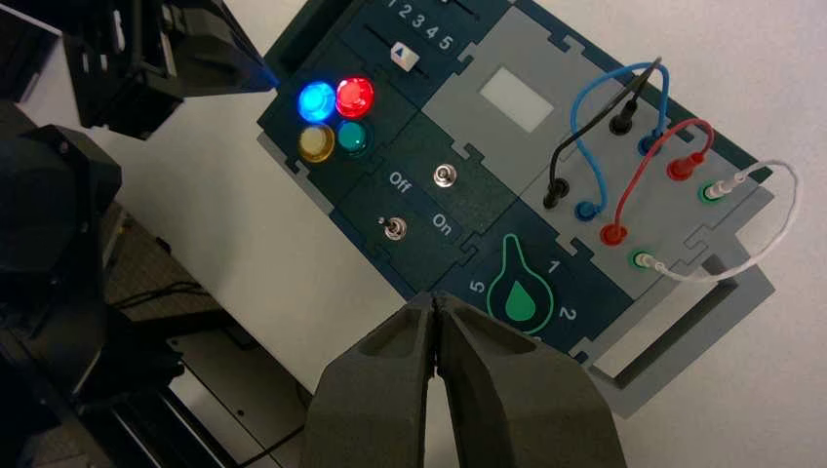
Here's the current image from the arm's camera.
need width of the yellow button
[A] 0.015 meters
[B] 0.028 meters
[C] 0.055 meters
[D] 0.008 meters
Answer:
[B]
